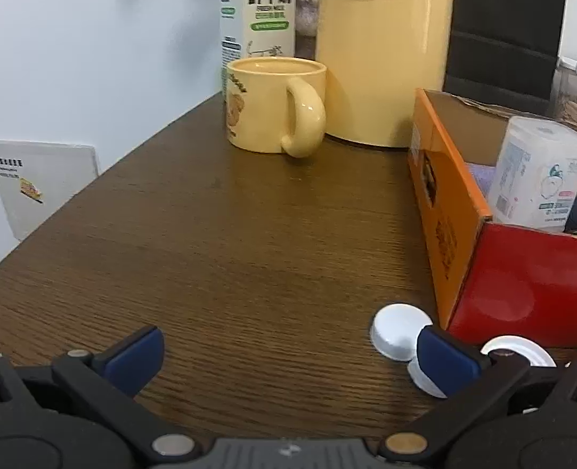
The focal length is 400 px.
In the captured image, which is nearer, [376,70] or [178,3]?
[376,70]

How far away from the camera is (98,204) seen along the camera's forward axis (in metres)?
0.28

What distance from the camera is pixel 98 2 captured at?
0.61 metres

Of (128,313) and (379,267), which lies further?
(379,267)

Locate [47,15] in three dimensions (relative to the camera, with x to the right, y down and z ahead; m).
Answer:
(-0.515, -0.463, 0.637)

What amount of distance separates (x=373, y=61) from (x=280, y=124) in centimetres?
10.9

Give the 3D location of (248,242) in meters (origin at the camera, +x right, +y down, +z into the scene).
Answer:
(-0.025, 0.005, 0.249)

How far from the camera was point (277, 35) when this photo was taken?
17.15 inches

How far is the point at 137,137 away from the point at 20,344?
2.168 ft

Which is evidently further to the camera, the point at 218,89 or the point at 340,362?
the point at 218,89

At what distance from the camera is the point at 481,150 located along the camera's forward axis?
34.1cm

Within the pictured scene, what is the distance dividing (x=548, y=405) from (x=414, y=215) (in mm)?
227

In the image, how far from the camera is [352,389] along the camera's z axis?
0.529 ft

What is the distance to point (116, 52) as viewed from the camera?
66.0 centimetres

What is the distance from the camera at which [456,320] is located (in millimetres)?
170

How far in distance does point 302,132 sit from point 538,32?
364mm

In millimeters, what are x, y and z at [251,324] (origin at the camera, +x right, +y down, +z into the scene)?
(-18, 44, 192)

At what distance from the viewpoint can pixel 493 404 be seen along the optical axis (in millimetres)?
71

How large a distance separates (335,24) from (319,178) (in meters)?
0.16

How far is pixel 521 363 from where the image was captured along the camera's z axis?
0.278 feet

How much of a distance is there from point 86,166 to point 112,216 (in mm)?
653

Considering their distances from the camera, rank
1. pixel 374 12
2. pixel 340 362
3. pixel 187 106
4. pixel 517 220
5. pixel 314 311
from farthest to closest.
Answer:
1. pixel 187 106
2. pixel 374 12
3. pixel 517 220
4. pixel 314 311
5. pixel 340 362

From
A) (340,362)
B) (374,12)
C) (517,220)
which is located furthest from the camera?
(374,12)
